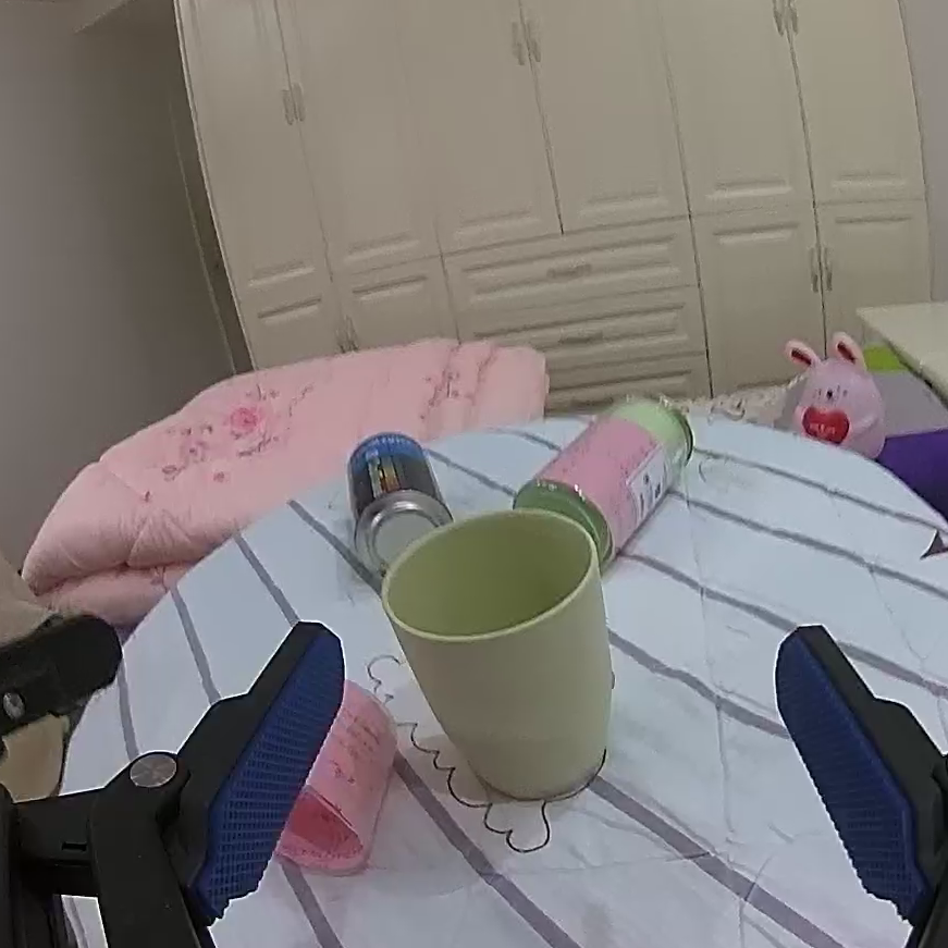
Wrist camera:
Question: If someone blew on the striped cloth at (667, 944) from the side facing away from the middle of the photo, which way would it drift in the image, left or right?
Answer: left

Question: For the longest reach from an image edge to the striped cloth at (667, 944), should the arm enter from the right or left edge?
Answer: left

